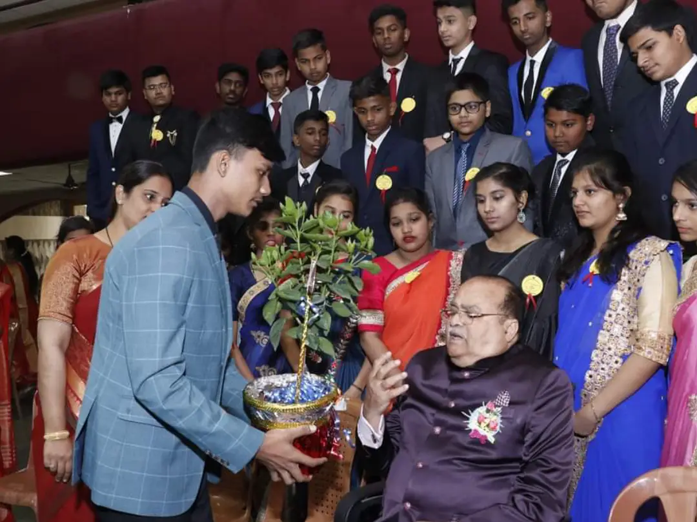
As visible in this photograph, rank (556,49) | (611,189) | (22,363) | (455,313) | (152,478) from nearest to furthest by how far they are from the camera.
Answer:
(152,478) < (455,313) < (611,189) < (556,49) < (22,363)

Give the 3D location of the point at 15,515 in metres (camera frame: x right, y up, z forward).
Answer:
(-1.53, -1.17, 3.37)

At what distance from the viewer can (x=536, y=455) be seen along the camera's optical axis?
1671 millimetres

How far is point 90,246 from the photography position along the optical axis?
82.1 inches

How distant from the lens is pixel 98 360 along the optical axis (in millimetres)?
1452

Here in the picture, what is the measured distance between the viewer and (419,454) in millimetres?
1791

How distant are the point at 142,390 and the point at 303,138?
2407 mm

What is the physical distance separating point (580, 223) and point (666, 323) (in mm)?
420

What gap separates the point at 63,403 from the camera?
75.0 inches

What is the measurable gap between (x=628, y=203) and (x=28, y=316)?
5.53m

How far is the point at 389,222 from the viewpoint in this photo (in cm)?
285

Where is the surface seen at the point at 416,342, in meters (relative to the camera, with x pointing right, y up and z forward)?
(0.25, -0.30, 2.67)

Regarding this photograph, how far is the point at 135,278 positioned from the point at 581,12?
3522 millimetres

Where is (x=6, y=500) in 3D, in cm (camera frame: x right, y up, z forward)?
(-116, -82, 249)

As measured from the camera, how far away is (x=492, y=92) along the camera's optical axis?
130 inches

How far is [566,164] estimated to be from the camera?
283 centimetres

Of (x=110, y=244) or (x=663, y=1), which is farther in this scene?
(x=663, y=1)

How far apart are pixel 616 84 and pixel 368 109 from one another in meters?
1.08

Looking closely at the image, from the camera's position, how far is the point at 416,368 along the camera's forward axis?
1.93 metres

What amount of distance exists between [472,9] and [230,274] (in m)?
1.70

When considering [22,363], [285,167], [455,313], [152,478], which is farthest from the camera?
[22,363]

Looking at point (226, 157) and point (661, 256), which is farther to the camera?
point (661, 256)

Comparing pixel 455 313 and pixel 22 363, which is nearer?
pixel 455 313
